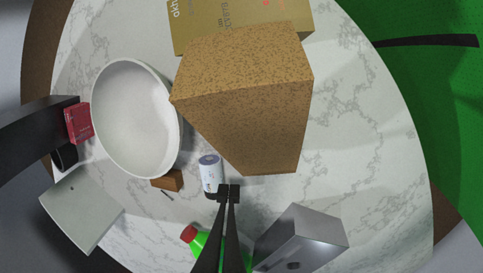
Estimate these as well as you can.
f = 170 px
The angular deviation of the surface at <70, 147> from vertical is 0°.
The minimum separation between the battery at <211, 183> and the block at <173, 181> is 3.5 centimeters.
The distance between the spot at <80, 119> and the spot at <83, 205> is 18.2 centimeters.
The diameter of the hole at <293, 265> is 2.7 centimeters.
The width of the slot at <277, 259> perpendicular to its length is 1.6 centimeters.
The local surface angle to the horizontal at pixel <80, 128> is 90°.
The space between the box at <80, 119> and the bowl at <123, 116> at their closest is 6.8 centimeters.
